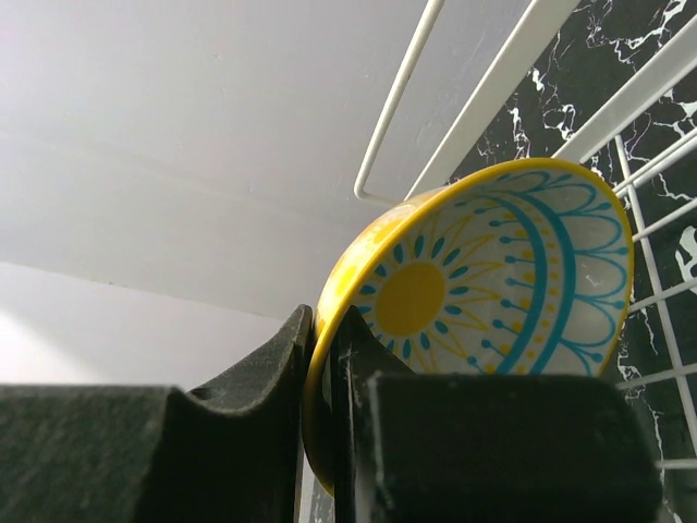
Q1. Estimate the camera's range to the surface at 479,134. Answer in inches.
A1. The surface at 479,134 sits about 7.7 inches away.

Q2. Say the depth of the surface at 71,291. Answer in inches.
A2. 35.5 inches or so.

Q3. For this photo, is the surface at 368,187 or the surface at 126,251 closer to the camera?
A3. The surface at 368,187 is nearer the lens.

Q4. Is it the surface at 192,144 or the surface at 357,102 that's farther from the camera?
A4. The surface at 192,144 lies farther out.

